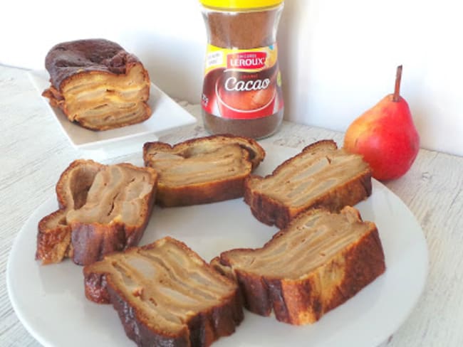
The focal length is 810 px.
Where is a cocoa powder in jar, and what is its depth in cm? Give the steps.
Pixel: (241, 40)
Endpoints: (241, 135), (243, 11)
Apparent span = √((243 - 241)² + (135 - 11)²) = 124 px
True span ≈ 10.2 cm
Distance from the camera = focal length × true span / apparent span = 810 × 10.2 / 124 = 66.6 cm
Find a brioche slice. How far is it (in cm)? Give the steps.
Pixel: (307, 266)
Endpoints: (240, 287), (380, 242)
Apparent span = √((380 - 240)² + (287 - 242)²) = 147 px
True span ≈ 9.2 cm
Distance from the camera = focal length × true span / apparent span = 810 × 9.2 / 147 = 50.7 cm
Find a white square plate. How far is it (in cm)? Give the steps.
Pixel: (134, 131)
Endpoints: (50, 113), (193, 123)
Apparent span = √((193 - 50)² + (123 - 113)²) = 143 px
True span ≈ 12.6 cm
Distance from the camera = focal length × true span / apparent span = 810 × 12.6 / 143 = 71.4 cm
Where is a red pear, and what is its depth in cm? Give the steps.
Pixel: (385, 135)
Endpoints: (381, 179), (398, 67)
Apparent span = √((398 - 381)² + (179 - 67)²) = 113 px
True span ≈ 8.8 cm
Distance from the camera = focal length × true span / apparent span = 810 × 8.8 / 113 = 63.1 cm
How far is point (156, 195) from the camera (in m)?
0.60
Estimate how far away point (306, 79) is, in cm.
73.2
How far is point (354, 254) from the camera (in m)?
0.51
